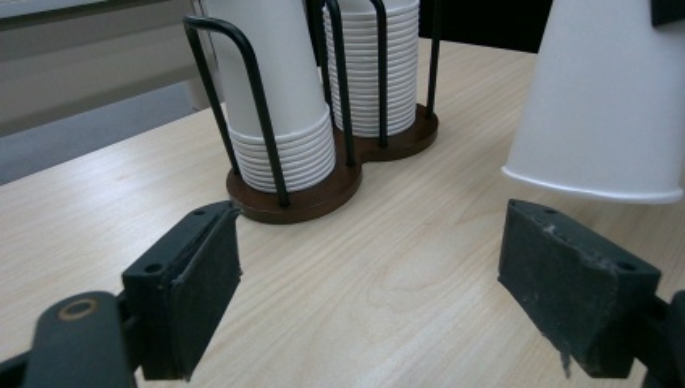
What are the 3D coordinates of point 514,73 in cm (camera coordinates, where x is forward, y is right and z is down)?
(42.1, 20.7, -14.6)

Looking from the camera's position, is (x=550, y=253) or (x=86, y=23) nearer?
(x=550, y=253)

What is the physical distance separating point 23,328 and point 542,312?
249 mm

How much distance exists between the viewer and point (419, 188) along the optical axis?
0.846ft

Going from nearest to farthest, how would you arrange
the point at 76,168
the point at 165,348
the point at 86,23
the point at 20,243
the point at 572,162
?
the point at 165,348, the point at 572,162, the point at 20,243, the point at 76,168, the point at 86,23

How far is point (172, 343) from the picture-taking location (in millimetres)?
64

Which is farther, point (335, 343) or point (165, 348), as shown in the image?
point (335, 343)

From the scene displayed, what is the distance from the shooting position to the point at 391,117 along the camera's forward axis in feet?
0.95

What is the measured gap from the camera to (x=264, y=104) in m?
0.19

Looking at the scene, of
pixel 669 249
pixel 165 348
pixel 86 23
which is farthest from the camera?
pixel 86 23

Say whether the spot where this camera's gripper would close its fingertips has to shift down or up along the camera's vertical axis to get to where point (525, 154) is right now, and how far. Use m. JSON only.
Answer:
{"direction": "up", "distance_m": 0.027}

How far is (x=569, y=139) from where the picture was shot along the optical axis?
15.4 cm

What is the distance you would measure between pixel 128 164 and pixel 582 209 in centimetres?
37.1

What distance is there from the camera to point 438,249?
8.21 inches

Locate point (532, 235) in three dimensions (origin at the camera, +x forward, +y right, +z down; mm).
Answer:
(81, 44, 9)

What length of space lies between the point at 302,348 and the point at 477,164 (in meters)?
0.19

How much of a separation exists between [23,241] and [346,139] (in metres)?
0.24

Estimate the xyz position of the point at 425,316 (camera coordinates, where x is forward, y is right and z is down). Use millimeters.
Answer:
(174, 41, 60)

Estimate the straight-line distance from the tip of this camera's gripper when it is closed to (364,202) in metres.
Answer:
0.14

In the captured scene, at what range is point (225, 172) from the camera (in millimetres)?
300

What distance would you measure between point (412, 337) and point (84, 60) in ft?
5.14

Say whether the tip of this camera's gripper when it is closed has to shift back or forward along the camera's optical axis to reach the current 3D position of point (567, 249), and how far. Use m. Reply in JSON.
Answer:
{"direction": "back", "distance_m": 0.043}

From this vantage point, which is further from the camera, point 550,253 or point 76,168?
point 76,168

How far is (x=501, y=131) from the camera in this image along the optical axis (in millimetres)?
313

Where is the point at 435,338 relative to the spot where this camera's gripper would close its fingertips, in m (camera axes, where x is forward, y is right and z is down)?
(0.051, 0.034, 0.060)

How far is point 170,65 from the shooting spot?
4.753 feet

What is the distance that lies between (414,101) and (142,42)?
143.7cm
